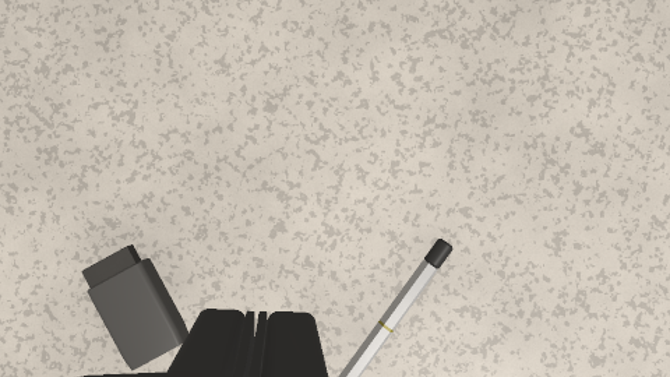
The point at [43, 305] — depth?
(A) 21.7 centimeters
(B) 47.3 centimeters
A

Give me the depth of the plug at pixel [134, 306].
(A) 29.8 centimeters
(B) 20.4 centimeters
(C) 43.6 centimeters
B

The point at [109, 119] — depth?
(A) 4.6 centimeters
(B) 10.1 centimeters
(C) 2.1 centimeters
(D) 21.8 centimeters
D

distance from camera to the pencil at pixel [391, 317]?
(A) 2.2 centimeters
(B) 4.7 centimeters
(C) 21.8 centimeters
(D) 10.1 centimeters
C

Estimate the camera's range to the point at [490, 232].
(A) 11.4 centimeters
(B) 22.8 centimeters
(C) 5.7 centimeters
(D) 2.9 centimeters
B

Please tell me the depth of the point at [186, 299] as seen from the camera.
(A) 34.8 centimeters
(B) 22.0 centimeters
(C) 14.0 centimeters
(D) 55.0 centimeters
B

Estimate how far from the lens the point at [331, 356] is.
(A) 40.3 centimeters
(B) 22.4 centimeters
B

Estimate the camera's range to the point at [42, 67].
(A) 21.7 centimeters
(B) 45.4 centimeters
A

